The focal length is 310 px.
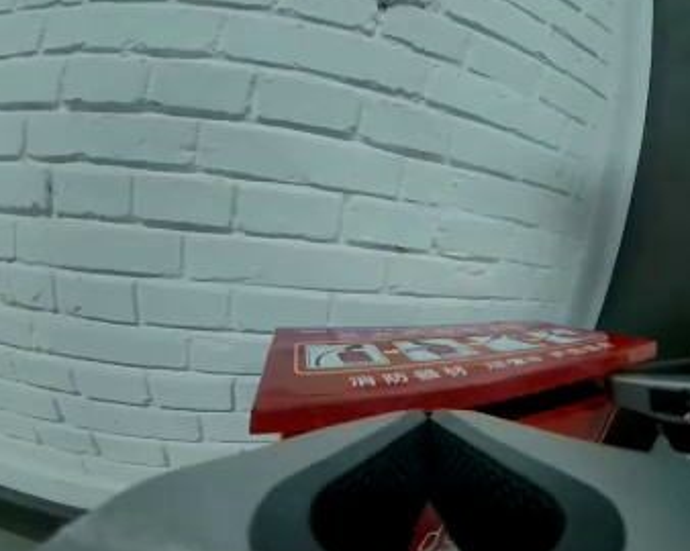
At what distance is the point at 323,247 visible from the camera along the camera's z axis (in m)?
0.373

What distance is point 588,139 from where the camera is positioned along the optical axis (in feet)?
1.208

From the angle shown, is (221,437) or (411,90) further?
(221,437)

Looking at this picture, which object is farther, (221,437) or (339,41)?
(221,437)

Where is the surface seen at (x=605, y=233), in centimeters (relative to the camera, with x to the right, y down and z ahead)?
(44.1, -6.6, 40.6)

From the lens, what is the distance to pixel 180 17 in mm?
267

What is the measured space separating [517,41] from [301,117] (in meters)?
0.318

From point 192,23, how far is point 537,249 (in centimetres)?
55.2

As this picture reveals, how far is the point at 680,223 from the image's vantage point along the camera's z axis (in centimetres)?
29.1

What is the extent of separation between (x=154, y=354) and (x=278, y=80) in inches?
14.43

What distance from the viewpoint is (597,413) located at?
19.7 cm

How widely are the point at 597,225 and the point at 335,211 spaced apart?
43.9cm

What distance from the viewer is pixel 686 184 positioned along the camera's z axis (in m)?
0.275

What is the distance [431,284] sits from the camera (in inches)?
16.14

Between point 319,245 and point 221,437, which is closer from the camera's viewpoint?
point 319,245

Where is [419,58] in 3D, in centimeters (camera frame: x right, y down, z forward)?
(8.0, -26.3, 31.1)

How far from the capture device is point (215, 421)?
1.408ft

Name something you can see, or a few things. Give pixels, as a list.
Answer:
- box lid (450, 358)
